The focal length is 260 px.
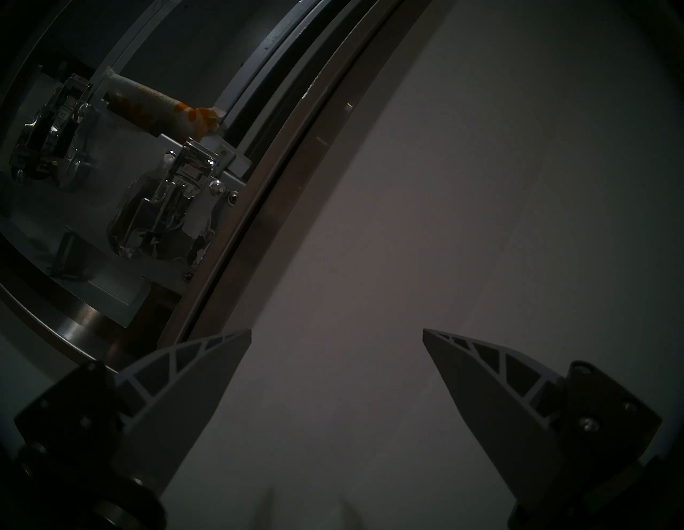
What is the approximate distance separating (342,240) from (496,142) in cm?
22.8

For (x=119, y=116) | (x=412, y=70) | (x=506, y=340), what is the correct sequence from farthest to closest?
(x=506, y=340) > (x=412, y=70) > (x=119, y=116)

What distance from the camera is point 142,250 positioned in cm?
17.3

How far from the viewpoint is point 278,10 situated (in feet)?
0.832

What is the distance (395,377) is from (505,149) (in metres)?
0.311

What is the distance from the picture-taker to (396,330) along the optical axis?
291 mm

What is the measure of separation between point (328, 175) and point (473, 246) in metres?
0.192

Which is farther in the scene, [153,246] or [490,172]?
[490,172]

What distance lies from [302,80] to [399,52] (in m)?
0.125

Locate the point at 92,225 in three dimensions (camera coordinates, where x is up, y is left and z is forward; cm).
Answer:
(2.9, 18.8, 17.0)

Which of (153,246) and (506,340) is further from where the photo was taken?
(506,340)

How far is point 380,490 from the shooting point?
1.006 ft

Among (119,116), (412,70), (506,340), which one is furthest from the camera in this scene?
(506,340)

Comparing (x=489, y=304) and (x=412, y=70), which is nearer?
(x=412, y=70)

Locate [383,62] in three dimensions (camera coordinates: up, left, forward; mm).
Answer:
(204, -47, 242)

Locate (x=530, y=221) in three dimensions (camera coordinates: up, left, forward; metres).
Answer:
(0.054, -0.248, 0.307)

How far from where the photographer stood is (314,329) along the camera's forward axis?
0.874ft

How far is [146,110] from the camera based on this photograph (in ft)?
0.560

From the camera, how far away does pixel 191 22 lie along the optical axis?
0.694ft

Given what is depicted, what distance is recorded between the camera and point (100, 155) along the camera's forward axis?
164 mm

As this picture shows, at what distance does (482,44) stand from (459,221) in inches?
9.12

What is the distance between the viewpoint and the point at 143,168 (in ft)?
0.569

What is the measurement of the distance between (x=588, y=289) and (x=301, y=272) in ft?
1.099
